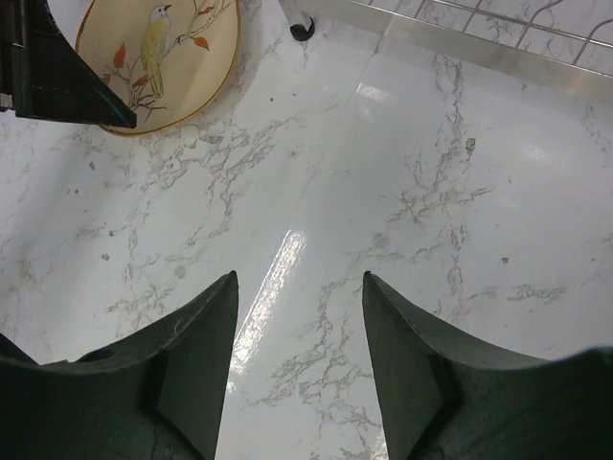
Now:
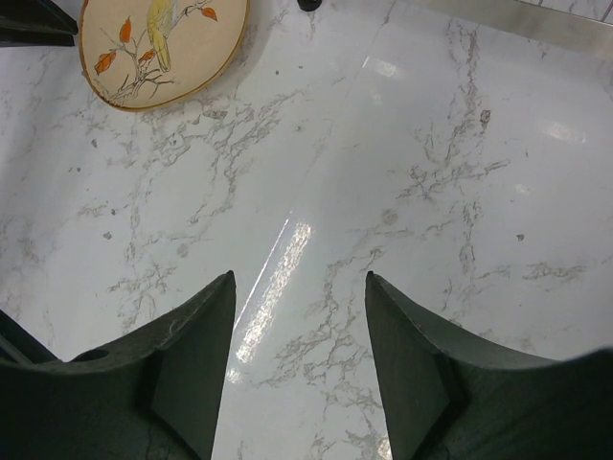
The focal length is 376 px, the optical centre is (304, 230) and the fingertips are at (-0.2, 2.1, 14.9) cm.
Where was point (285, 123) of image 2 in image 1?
[280, 148]
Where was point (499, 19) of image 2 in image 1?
[480, 57]
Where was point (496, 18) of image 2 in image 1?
[477, 56]
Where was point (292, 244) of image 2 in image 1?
[288, 267]
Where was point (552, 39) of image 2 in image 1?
[529, 77]
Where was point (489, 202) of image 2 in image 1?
[476, 226]
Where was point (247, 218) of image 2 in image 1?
[243, 240]
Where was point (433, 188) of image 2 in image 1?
[422, 212]
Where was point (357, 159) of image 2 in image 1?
[350, 184]
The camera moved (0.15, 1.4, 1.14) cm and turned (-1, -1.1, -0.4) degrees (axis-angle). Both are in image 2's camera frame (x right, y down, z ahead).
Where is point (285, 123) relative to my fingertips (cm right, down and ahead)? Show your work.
Match in image 1: (280, 148)
Lens distortion: small
Corrected for the turn = (280, 148) rotated by (1, 1.1, 0.4) degrees = (288, 141)
Shift in y = 141 - 123 = 18 px
Pixels from centre = 141 - 230 = -89 px
Depth = (focal length * move down - pixels from centre * move ahead) / shift = (376 * 1.4 - (-89) * 1.14) / 18 = (526.4 - (-101.46)) / 18 = 627.86 / 18 = 34.9 cm
Right of the camera = (x - centre x) * depth / focal length = (285 - 304) * 34.9 / 376 = -1.8 cm
Down from the camera = (y - centre y) * depth / focal length = (123 - 230) * 34.9 / 376 = -9.9 cm
Offset = (right, down, depth) - fingertips = (-1.8, -9.9, 34.9) - (-0.2, 2.1, 14.9) = (-1.6, -12.0, 20.0) cm
Between the fingers? no
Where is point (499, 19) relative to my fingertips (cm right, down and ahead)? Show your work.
Match in image 1: (480, 57)
Lens distortion: small
Corrected for the turn = (480, 57) rotated by (1, 1.1, 0.4) degrees = (492, 49)
Shift in y = 49 - 19 = 30 px
Pixels from centre = 49 - 230 = -181 px
Depth = (focal length * move down - pixels from centre * move ahead) / shift = (376 * 1.4 - (-181) * 1.14) / 30 = (526.4 - (-206.34)) / 30 = 732.74 / 30 = 24.4 cm
Right of the camera ≈ 12.8 cm
Down from the camera ≈ -13.9 cm
Offset = (right, down, depth) - fingertips = (12.8, -13.9, 24.4) - (-0.2, 2.1, 14.9) = (13.0, -16.0, 9.5) cm
Between the fingers? no
